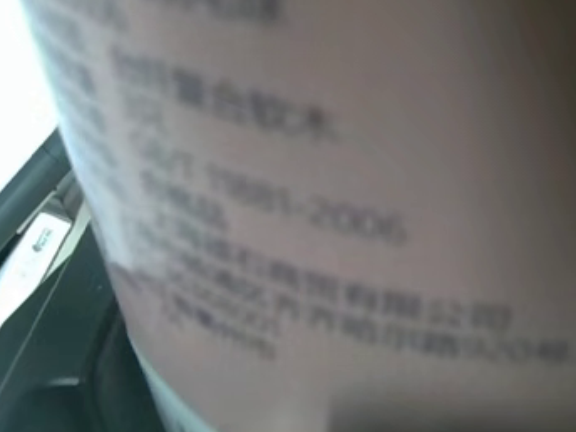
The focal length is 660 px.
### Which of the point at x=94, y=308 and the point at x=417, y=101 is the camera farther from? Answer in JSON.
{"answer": "point at x=94, y=308"}

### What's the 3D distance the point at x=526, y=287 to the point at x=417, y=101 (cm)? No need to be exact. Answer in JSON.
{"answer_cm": 2}

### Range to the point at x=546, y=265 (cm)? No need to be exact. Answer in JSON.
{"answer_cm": 5}

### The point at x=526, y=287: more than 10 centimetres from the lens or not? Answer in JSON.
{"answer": false}

